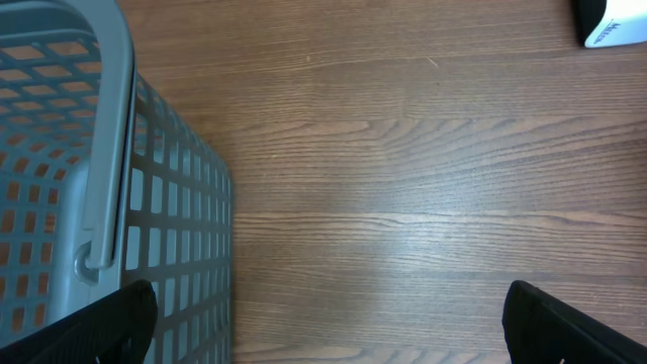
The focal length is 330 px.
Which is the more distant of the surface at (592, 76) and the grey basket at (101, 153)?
The surface at (592, 76).
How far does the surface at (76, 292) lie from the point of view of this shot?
Approximately 0.424 metres.
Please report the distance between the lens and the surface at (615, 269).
Approximately 0.377 metres.
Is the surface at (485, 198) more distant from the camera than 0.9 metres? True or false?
False.
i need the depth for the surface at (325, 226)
Approximately 0.426 metres.
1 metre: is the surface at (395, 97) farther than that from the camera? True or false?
False.
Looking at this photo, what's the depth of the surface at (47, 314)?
Approximately 0.409 metres.
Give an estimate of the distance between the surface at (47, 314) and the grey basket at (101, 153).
Approximately 0.392 metres.
